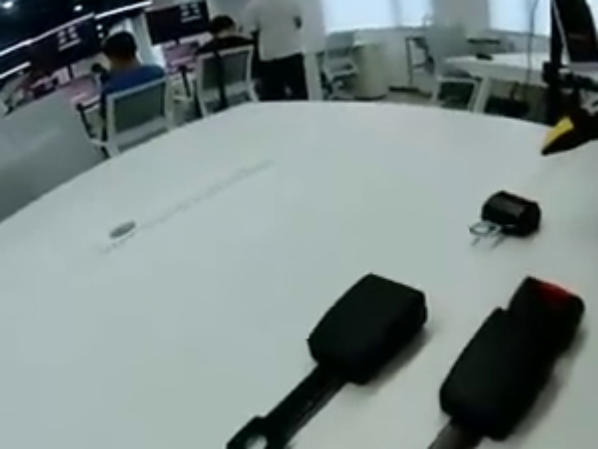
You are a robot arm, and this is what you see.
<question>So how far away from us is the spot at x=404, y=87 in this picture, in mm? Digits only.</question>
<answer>4453</answer>
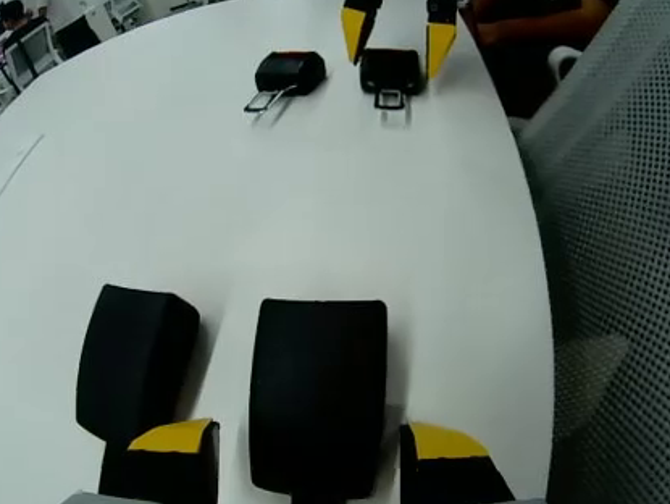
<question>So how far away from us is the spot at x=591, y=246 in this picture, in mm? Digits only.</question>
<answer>156</answer>
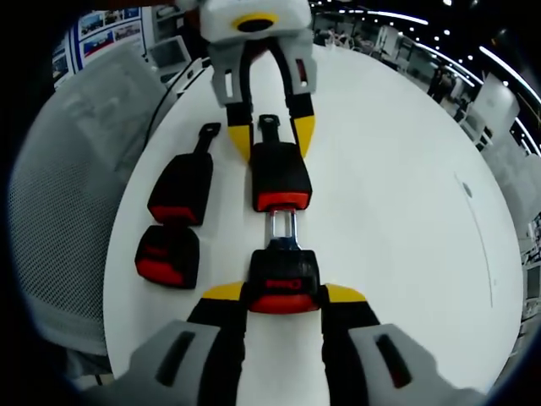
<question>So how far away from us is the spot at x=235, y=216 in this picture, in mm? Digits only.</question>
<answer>160</answer>
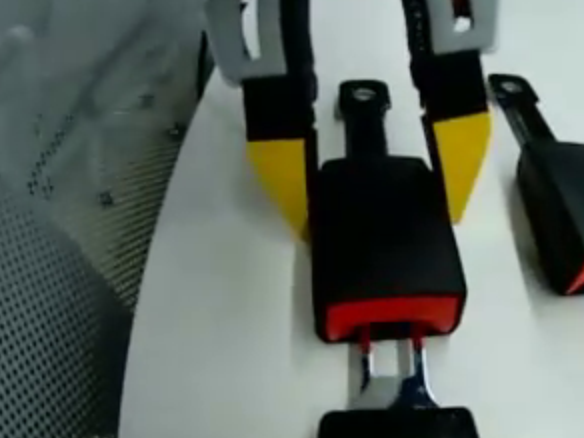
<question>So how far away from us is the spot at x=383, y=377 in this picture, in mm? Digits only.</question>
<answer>131</answer>
